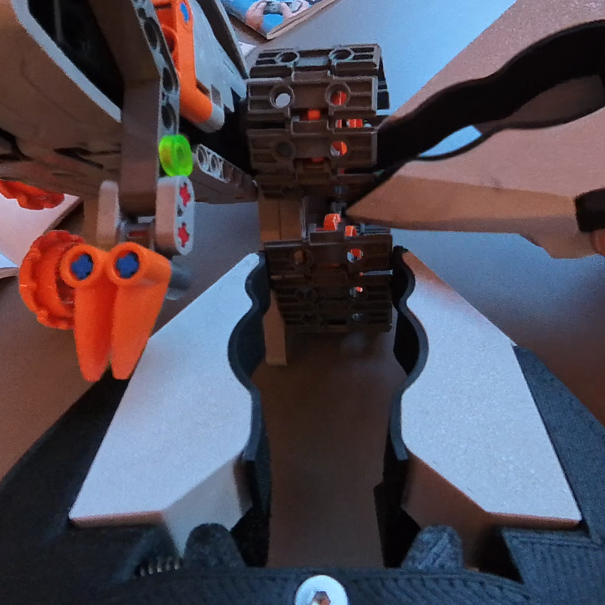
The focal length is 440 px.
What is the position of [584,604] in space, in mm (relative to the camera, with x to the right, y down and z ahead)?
(34, 36, 52)

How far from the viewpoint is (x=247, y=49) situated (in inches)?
10.74

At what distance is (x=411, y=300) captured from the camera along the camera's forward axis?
0.348ft

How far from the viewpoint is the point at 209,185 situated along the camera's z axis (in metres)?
0.139

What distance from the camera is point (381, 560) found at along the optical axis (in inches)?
5.56

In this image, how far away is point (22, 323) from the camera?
209 millimetres

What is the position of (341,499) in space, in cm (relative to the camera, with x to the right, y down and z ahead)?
(1.4, 6.7, 15.1)

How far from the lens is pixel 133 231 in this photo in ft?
0.285

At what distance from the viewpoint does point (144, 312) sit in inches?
3.12

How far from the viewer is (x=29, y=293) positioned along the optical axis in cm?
8.5

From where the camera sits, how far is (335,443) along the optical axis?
160 mm
